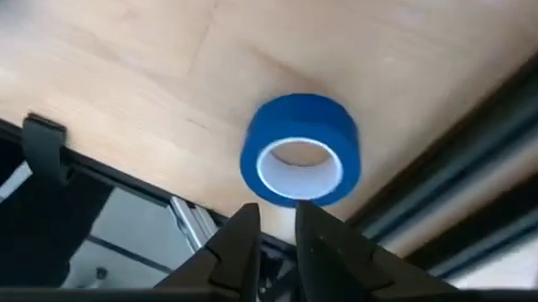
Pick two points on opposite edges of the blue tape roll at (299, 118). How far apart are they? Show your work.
Real size: about 5.6 cm
Opposite edges: (242, 152), (358, 148)
Size in the image = sqrt((358 - 242)^2 + (152 - 148)^2) = 116 px
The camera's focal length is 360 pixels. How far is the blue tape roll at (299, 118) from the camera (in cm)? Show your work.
Distance from the camera = focal length * real size / size in the image = 360 * 5.6 / 116 = 17.4 cm
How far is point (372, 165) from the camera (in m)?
0.199
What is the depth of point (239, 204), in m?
0.247
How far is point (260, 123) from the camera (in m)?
0.177
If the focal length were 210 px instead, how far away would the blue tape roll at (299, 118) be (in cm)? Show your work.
Distance from the camera = focal length * real size / size in the image = 210 * 5.6 / 116 = 10.1 cm
